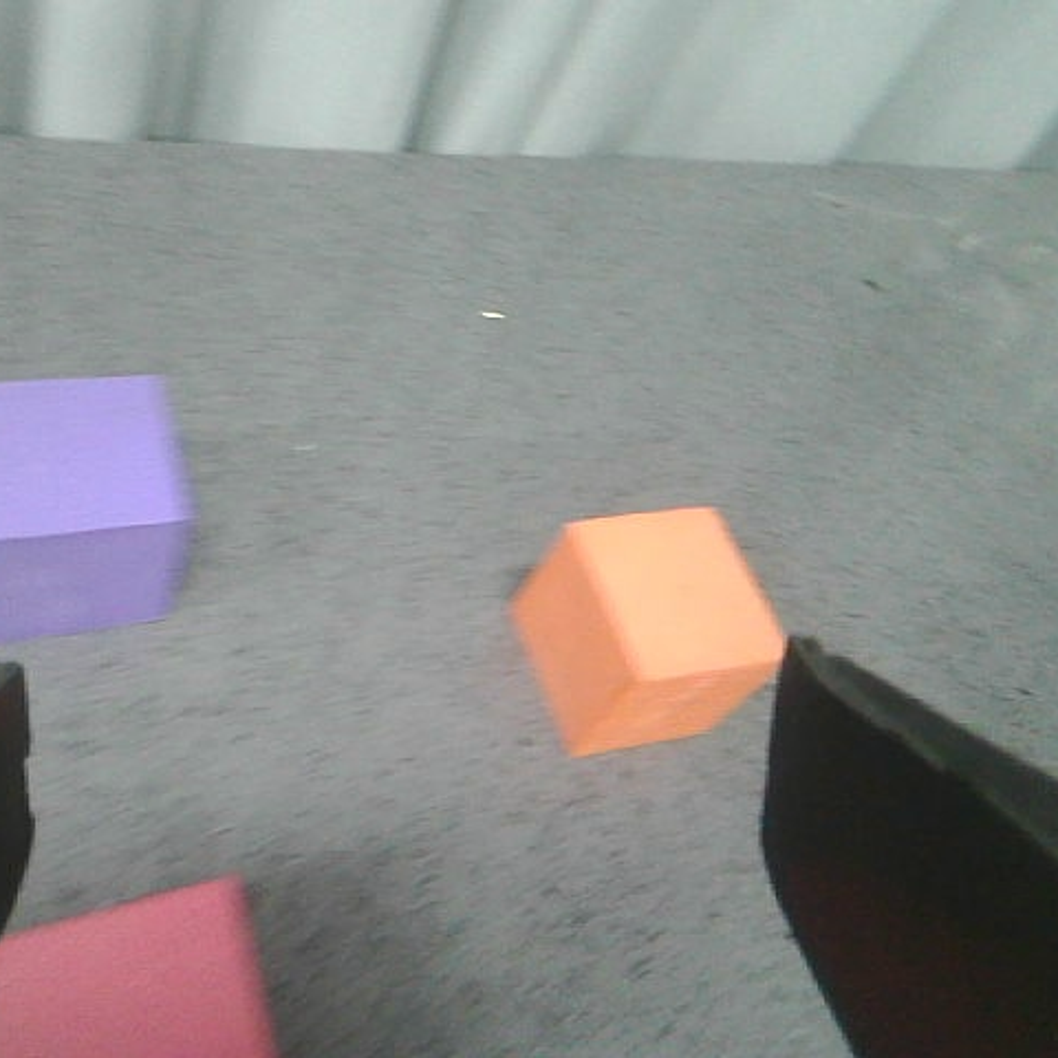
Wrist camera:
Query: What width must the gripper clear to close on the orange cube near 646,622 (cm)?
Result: A gripper closing on the orange cube near 646,622 needs an opening of about 8.3 cm.
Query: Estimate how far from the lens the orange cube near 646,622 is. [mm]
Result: Looking through the camera, the orange cube near 646,622 is about 352 mm away.
